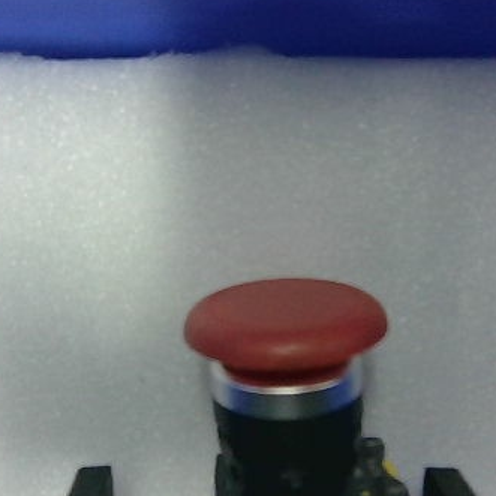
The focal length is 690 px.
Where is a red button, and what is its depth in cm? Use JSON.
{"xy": [273, 330], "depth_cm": 12.1}
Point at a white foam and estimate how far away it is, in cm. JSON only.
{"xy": [50, 207], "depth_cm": 14.9}
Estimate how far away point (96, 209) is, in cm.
15.0
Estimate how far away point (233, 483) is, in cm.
13.7
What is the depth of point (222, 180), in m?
0.15
